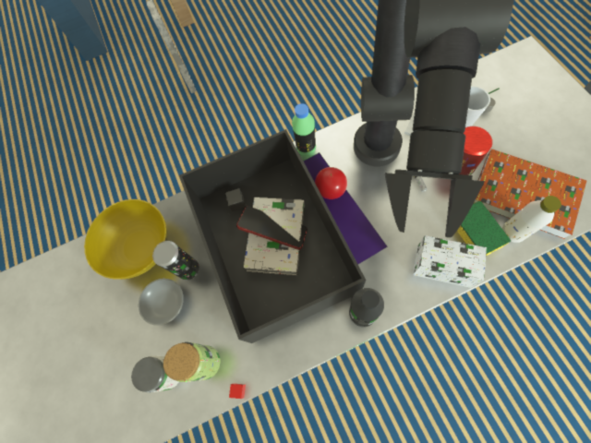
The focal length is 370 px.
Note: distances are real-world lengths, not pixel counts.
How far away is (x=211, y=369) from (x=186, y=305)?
0.549 feet

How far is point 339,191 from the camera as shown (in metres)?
0.845

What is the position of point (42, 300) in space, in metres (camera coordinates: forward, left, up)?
(0.870, 0.594, -0.185)

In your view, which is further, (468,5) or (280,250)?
(280,250)

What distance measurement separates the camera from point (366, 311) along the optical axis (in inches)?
25.66

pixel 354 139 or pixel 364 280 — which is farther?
pixel 354 139

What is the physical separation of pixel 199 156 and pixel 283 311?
1397 mm

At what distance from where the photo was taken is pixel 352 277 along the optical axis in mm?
804

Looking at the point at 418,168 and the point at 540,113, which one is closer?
the point at 418,168

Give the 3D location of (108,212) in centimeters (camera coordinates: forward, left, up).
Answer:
(87.2, 43.9, 2.1)

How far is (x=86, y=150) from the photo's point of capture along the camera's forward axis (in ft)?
6.826

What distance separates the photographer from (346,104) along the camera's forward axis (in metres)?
2.029

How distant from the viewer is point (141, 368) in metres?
0.697

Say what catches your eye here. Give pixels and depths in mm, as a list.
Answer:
- can (175, 260): 739 mm
- phone (268, 228): 830 mm
- book (272, 251): 824 mm
- block (235, 199): 875 mm

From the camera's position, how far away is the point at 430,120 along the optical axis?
0.425 meters

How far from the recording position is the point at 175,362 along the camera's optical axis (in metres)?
0.656

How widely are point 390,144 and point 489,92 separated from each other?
322 mm

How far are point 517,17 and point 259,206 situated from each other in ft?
7.178
